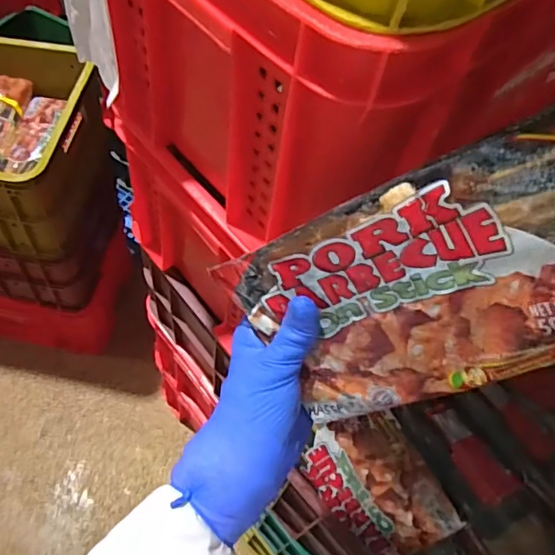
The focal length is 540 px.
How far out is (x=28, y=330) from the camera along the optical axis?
1.42 meters

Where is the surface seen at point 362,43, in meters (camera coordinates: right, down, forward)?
(0.042, -0.121, 0.288)

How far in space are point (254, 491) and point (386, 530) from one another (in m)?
0.39

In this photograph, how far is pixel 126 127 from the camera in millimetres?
585

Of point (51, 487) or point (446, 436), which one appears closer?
point (446, 436)

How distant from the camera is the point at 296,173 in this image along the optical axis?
0.41 m

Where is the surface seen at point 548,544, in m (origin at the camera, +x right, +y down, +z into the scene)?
(0.326, 0.329, 0.739)

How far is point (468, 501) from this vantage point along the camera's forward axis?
72.4 cm

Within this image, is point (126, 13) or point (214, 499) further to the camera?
point (126, 13)

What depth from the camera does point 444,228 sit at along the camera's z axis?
307 millimetres

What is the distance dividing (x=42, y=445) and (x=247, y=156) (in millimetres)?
1182

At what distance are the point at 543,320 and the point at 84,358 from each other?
133.0 cm

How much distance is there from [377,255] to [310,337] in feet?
0.23

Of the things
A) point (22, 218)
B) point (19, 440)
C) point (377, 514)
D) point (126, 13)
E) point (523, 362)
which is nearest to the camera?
point (523, 362)

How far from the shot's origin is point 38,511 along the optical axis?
4.101 feet

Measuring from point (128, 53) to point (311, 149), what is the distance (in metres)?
0.24

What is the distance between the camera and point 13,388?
138.5 cm

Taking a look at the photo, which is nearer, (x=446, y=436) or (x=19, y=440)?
(x=446, y=436)

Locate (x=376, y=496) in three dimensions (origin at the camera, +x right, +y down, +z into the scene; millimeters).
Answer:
(111, 259, 671)

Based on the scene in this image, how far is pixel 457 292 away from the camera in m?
0.32

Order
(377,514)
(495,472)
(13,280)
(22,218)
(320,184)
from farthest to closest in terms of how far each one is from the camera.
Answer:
(13,280) > (22,218) > (495,472) > (377,514) > (320,184)

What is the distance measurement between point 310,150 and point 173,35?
0.18 metres

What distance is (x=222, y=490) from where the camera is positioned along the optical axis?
0.35m
